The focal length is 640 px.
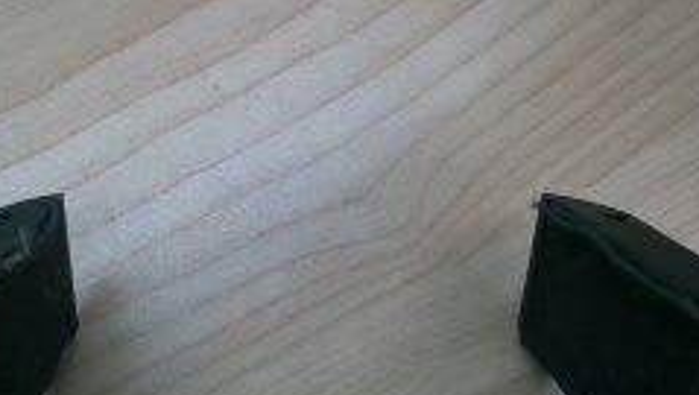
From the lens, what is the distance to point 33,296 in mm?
72

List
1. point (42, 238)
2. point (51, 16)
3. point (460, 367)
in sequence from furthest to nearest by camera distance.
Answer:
point (51, 16), point (460, 367), point (42, 238)

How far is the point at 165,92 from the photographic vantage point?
0.381ft

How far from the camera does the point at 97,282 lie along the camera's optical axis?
0.097m

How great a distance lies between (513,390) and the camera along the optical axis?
100 mm

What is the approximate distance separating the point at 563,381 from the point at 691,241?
43 millimetres

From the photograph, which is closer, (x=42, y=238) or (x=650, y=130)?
(x=42, y=238)

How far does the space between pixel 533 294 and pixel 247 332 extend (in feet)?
0.140

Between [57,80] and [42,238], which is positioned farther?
[57,80]

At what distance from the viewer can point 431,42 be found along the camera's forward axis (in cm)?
12.9

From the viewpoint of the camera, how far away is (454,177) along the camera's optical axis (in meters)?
0.116

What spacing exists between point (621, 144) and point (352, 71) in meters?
0.050

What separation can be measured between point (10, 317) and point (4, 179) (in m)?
0.047

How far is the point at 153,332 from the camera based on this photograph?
0.312 feet

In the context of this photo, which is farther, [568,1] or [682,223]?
[568,1]

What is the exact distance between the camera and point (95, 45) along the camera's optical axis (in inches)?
4.68

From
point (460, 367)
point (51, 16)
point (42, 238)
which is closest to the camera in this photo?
point (42, 238)

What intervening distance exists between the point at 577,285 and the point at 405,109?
4.9 cm

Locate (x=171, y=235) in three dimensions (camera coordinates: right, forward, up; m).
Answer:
(-0.030, 0.103, -0.006)

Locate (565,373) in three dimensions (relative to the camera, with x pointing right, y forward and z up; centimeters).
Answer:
(2.8, 8.7, -2.3)

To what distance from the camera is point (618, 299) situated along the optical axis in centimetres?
7.8

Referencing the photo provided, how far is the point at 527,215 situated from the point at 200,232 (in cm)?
5.6

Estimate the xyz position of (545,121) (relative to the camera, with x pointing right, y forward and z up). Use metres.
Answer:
(0.035, 0.124, 0.014)
